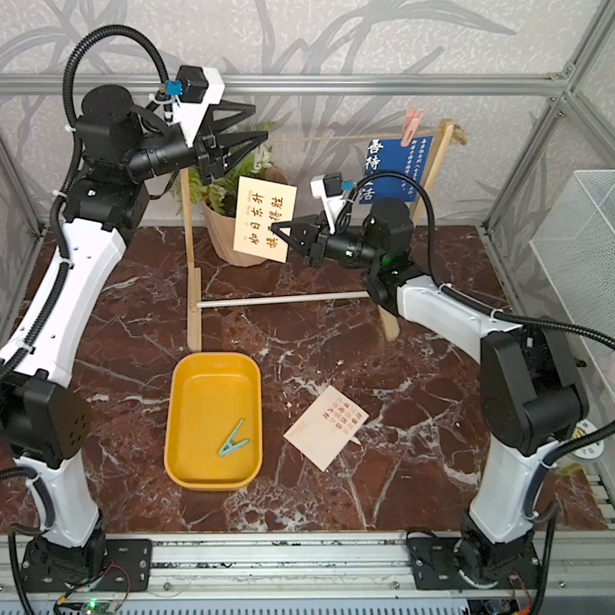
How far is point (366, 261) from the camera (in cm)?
76.9
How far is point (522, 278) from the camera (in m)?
1.16
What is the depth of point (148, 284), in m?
1.12
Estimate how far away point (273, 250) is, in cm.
84.6
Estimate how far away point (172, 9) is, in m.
0.87
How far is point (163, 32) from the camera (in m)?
0.90
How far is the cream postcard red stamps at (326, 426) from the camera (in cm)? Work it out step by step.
Edge pixels: (307, 409), (346, 444)
True span ≈ 9.3 cm
Span in the image = √((346 − 307)² + (444 − 409)²) = 52 px
Focal length ≈ 480 px
Depth = focal length × true span ÷ span in the image = 480 × 9.3 ÷ 52 = 85.8 cm
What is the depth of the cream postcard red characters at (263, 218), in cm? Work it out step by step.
Edge pixels: (256, 257), (270, 179)
True span ≈ 14.2 cm
Span in the image = √((270 − 256)² + (257 − 179)²) = 79 px
Depth = focal length × true span ÷ span in the image = 480 × 14.2 ÷ 79 = 86.3 cm
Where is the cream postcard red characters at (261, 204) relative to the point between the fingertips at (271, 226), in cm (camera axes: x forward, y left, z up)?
-0.9, 1.7, 3.6
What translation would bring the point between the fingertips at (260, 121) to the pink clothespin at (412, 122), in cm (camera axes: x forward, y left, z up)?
7.7, -22.8, 2.1
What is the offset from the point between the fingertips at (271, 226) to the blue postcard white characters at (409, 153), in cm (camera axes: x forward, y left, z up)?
-4.9, -21.9, 11.3
